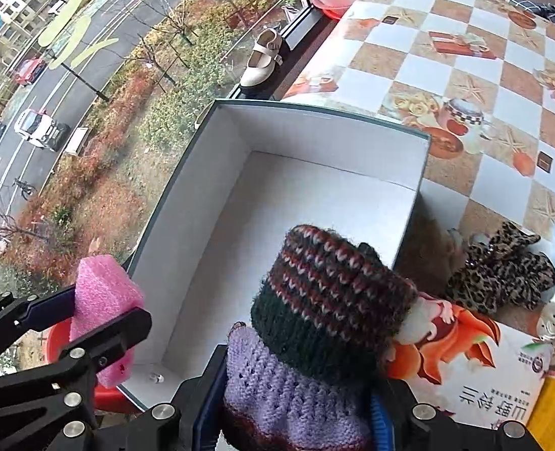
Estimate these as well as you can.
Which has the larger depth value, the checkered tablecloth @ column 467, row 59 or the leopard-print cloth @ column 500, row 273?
checkered tablecloth
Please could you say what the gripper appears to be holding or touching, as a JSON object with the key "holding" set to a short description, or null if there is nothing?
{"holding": "knitted item with dark, red and purple yarn"}
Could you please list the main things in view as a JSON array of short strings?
["white open box", "dark and purple knitted item", "pink fuzzy item", "black gripper", "checkered table covering", "leopard-print cloth", "pair of shoes", "vehicles"]
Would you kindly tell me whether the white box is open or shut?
Open at the top
